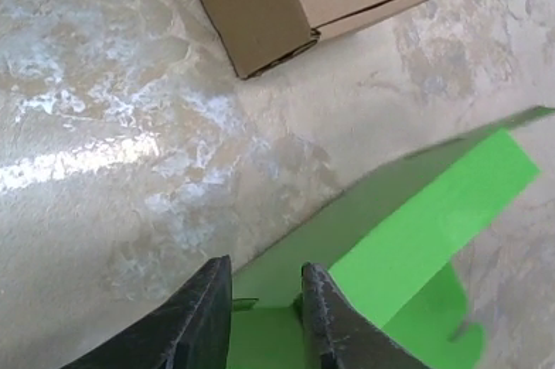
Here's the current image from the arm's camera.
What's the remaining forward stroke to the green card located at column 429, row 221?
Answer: Approximately 3.1 cm.
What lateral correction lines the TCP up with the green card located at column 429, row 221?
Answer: Maybe 5.2 cm to the right.
